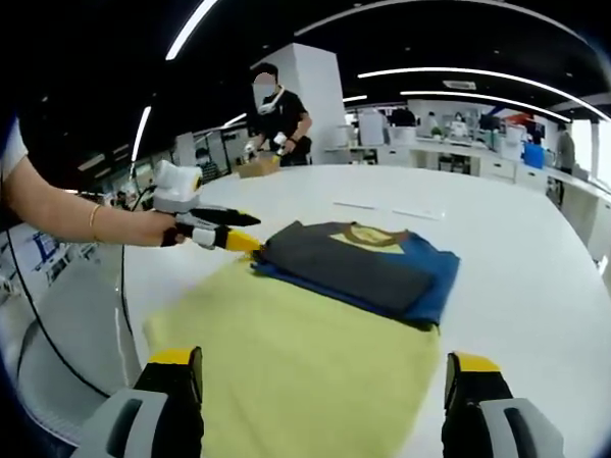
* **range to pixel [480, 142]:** 384.9 cm
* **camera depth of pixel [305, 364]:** 18.1 cm
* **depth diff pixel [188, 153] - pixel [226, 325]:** 457.3 cm
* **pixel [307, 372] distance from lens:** 17.1 cm
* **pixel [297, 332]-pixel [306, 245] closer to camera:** Pixel [297, 332]
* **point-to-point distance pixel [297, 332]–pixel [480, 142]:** 621.6 cm
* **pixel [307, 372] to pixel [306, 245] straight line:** 24.0 cm
